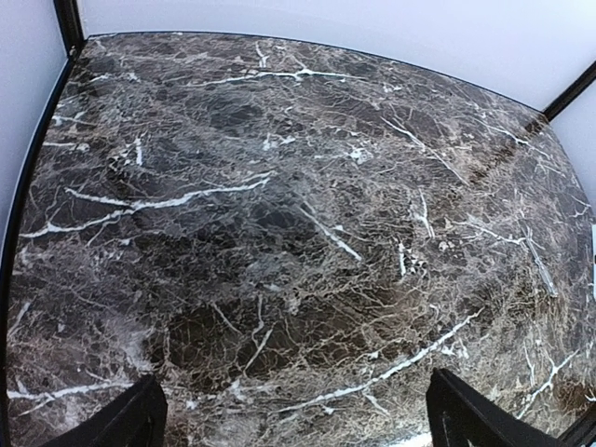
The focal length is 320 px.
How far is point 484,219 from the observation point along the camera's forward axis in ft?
1.354

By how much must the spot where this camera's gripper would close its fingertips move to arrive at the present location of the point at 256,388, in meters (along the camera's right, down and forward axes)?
(-0.032, 0.090, 0.163)

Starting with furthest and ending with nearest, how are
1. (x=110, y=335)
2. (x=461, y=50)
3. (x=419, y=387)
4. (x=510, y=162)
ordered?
(x=461, y=50)
(x=510, y=162)
(x=419, y=387)
(x=110, y=335)

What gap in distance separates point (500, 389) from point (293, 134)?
16.54 inches

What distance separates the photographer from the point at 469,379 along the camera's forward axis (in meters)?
0.303

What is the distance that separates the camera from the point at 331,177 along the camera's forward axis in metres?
0.371

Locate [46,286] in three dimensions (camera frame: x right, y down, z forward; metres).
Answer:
(-0.234, 0.059, 0.241)

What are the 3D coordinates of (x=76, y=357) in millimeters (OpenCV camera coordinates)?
(-191, 118, 225)

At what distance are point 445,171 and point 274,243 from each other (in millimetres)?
286

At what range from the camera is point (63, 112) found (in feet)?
1.053

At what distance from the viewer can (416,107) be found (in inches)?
18.89

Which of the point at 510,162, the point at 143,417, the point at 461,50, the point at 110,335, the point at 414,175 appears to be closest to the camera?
the point at 143,417

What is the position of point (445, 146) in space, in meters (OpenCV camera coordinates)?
(0.246, -0.124, 0.455)

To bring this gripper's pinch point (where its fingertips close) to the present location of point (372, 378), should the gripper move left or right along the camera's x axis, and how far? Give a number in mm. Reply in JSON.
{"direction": "right", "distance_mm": 79}

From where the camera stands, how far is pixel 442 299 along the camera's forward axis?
13.32 inches

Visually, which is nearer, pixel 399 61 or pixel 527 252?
pixel 527 252

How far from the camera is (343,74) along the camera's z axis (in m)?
0.466

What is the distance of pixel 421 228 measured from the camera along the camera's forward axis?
14.70 inches

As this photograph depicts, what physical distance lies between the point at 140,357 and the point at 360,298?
220 millimetres

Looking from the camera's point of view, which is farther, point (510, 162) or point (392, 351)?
point (510, 162)

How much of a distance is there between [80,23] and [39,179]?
306mm

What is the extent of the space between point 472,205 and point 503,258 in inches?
3.60

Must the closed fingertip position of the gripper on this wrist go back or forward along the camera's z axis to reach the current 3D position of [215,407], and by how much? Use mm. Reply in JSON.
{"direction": "forward", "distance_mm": 148}

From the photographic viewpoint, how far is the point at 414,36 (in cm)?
51.0

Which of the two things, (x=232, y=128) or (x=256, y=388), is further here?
(x=232, y=128)

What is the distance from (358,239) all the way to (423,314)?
0.112 meters

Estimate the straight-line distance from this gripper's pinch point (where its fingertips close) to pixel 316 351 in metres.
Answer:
0.202
